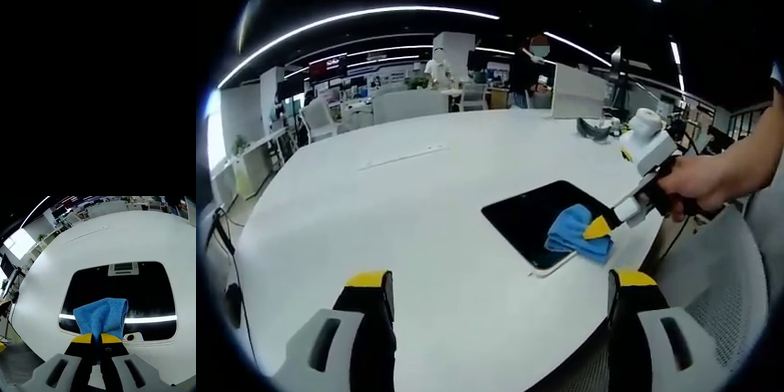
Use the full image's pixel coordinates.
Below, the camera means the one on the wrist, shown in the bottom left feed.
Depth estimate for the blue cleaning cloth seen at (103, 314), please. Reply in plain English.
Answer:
The camera is separated from the blue cleaning cloth seen at (103, 314) by 11.3 centimetres.
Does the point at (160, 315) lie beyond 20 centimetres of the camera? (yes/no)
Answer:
No.
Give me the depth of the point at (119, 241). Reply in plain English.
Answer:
The camera sees the point at (119, 241) at a depth of 24.9 centimetres.
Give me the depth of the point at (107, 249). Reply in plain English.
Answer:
The camera is separated from the point at (107, 249) by 24.5 centimetres.
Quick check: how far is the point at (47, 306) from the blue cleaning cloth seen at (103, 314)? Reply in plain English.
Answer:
The 3D distance between the point at (47, 306) and the blue cleaning cloth seen at (103, 314) comes to 19.1 centimetres.
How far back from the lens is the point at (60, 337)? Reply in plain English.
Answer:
The point at (60, 337) appears at a camera distance of 16.0 centimetres.
